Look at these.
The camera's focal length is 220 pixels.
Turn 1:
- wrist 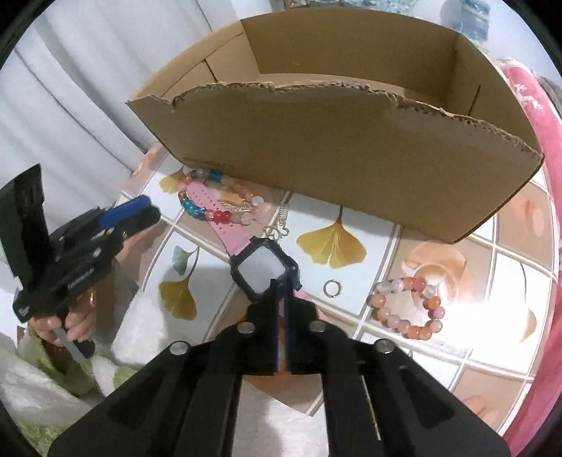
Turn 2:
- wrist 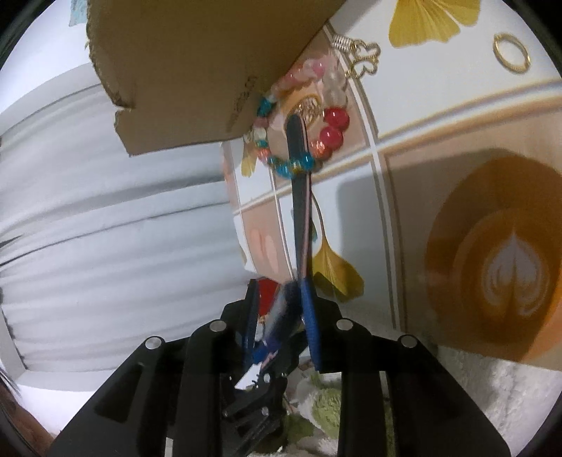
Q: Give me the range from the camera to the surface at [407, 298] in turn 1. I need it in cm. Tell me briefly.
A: Looks like 13.1 centimeters.
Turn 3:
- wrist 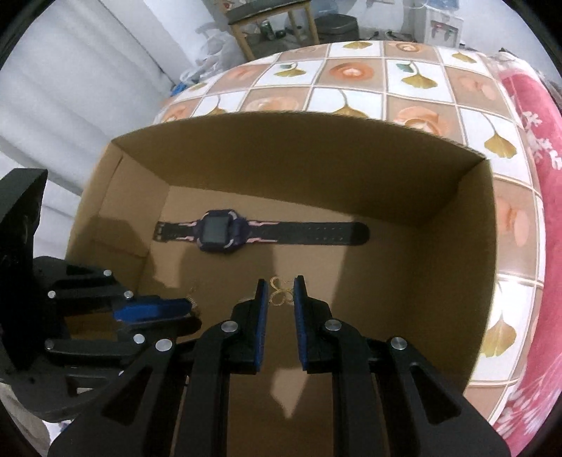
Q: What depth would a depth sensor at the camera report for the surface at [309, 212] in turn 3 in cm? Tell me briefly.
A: Looks like 19.7 centimeters.
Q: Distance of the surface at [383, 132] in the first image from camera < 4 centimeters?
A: no
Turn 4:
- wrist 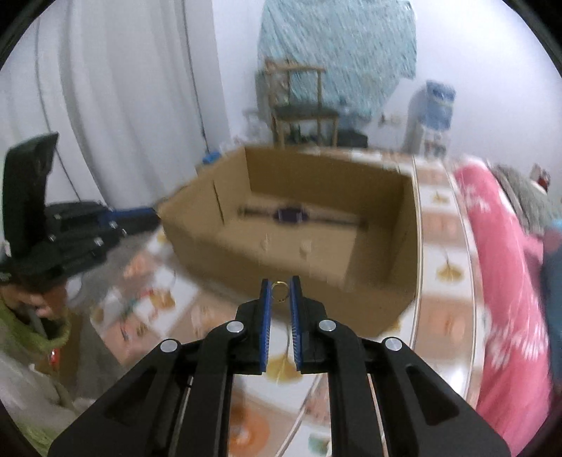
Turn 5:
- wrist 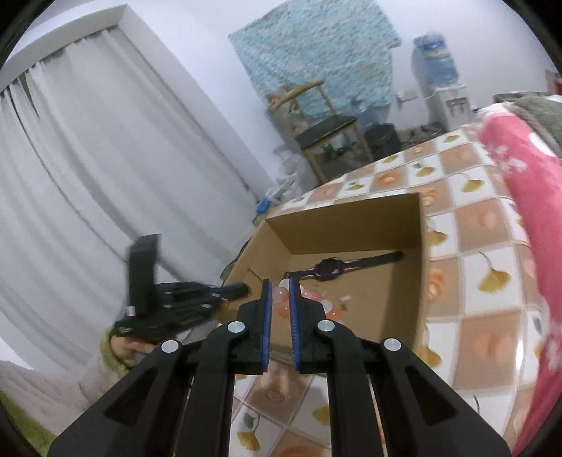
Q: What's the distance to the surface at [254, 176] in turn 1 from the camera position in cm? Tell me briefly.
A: 19.0 centimeters, roughly.
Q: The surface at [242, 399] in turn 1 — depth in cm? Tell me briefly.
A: Approximately 13.6 centimeters.
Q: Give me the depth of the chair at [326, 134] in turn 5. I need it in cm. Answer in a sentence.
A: It's about 117.7 centimeters away.
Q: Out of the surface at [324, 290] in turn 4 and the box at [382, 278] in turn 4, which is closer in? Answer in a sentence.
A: The nearer one is the surface at [324, 290] in turn 4.
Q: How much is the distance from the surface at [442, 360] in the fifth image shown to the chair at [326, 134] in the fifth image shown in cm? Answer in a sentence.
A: I'd say 125.7 centimeters.
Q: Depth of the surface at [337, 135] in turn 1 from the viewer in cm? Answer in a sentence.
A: The camera is 9.9 centimeters from the surface at [337, 135] in turn 1.
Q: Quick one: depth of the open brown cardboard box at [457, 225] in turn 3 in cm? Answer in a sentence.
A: That's 9.2 centimeters.
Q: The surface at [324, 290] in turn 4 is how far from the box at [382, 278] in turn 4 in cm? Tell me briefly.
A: Roughly 14.9 centimeters.
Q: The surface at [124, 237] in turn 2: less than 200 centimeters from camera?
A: yes
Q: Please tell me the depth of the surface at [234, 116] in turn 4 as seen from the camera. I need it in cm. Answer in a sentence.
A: It's roughly 157.5 centimeters from the lens.
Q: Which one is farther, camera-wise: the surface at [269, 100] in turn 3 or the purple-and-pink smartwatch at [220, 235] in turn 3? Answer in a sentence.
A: The surface at [269, 100] in turn 3 is more distant.
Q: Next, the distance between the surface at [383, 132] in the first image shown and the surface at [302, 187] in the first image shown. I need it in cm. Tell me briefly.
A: Best guess: 9.5 centimeters.
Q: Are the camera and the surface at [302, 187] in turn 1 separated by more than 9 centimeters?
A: yes
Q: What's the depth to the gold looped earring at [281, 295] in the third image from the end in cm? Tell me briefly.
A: 18.4 centimeters, roughly.
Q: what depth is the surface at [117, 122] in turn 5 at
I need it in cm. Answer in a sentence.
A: The depth is 102.2 centimeters.
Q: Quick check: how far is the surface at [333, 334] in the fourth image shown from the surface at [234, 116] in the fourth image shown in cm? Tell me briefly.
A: Roughly 184.3 centimeters.
